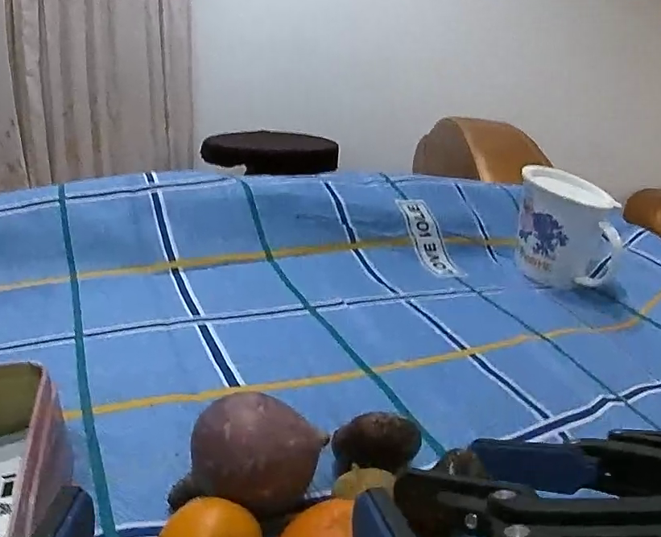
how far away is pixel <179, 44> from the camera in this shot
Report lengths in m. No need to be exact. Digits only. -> 2.25
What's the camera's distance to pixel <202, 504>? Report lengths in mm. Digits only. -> 144
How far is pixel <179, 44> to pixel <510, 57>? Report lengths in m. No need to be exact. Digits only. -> 1.67
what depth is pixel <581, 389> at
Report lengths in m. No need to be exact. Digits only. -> 0.28
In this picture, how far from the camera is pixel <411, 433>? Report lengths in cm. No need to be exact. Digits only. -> 19
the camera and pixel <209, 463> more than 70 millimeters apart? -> Yes
